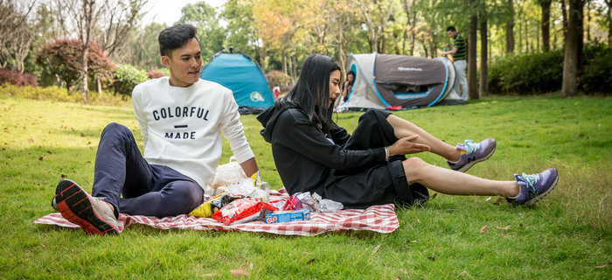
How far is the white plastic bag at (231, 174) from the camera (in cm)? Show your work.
Opposite edges: (211, 186), (241, 168)
True size ≈ 30.7 cm
Apparent size = √((241 − 211)² + (186 − 168)²) = 35 px
Focal length ≈ 420 px
Depth = focal length × true size / apparent size = 420 × 30.7 / 35 = 368.4 cm
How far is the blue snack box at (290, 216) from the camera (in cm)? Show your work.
Opposite edges: (264, 218), (310, 214)
True size ≈ 29.0 cm
Apparent size = √((310 − 264)² + (218 − 214)²) = 46 px
Depth = focal length × true size / apparent size = 420 × 29.0 / 46 = 264.8 cm
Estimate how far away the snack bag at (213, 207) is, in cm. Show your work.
Opposite edges: (188, 214), (244, 196)
True size ≈ 40.0 cm
Apparent size = √((244 − 188)² + (214 − 196)²) = 59 px
Depth = focal length × true size / apparent size = 420 × 40.0 / 59 = 284.7 cm
